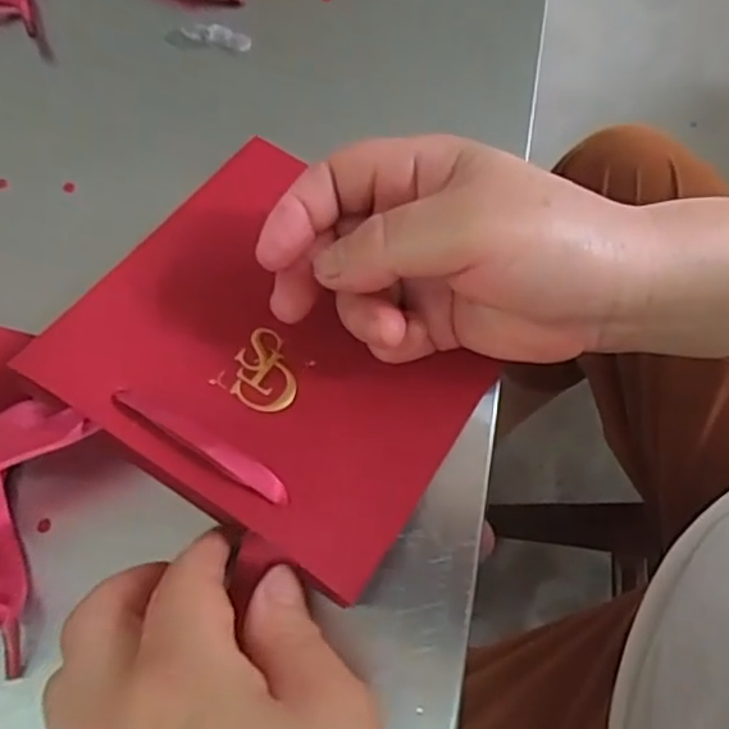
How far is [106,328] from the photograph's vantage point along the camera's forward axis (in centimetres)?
25.5

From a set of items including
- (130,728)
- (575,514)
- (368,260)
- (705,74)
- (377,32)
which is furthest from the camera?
(705,74)

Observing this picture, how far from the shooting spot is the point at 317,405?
0.26 meters

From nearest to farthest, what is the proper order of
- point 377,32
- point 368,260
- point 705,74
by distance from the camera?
point 368,260, point 377,32, point 705,74

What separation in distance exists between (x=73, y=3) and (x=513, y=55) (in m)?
0.34

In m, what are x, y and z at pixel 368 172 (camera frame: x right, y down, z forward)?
(0.001, -0.064, 0.239)

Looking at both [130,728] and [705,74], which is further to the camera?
[705,74]

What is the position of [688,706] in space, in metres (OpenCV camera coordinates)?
(0.145, 0.153, 0.313)

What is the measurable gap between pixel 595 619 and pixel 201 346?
1.051 ft

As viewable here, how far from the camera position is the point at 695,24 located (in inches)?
52.46

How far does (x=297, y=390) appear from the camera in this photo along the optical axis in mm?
261

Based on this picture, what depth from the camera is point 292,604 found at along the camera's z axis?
0.22 metres

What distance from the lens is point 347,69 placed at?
602mm

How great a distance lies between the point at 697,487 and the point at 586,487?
0.52m

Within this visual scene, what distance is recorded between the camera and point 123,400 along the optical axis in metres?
0.24

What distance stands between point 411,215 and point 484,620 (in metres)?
0.90

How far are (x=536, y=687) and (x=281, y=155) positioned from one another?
331 mm

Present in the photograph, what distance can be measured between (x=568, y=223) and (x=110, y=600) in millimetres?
179

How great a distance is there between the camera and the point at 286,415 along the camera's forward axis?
0.840ft

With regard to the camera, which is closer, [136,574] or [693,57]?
[136,574]

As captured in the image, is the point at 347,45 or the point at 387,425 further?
the point at 347,45

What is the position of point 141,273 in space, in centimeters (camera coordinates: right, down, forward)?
(-8.2, -3.4, 26.7)

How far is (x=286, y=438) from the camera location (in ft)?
0.82
